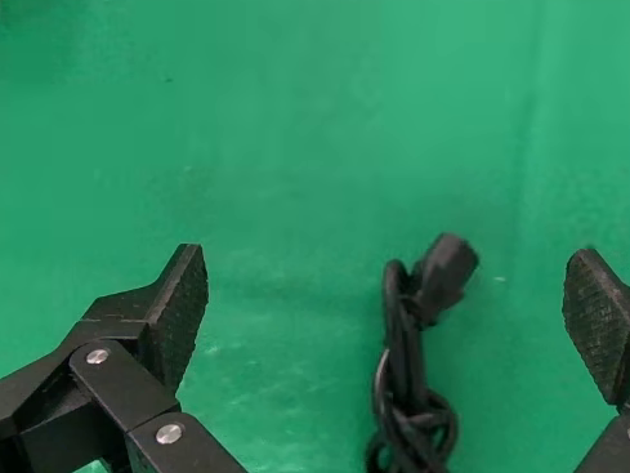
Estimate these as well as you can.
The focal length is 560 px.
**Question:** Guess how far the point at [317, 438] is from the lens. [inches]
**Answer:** around 10.4 in

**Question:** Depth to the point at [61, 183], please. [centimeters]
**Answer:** around 27.6 cm

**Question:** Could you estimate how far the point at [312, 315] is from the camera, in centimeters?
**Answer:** around 27.0 cm

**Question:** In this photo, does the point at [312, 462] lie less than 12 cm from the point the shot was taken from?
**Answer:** no

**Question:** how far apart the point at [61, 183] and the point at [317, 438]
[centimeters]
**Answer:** around 17.2 cm

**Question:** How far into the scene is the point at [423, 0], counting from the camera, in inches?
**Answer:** around 11.1 in

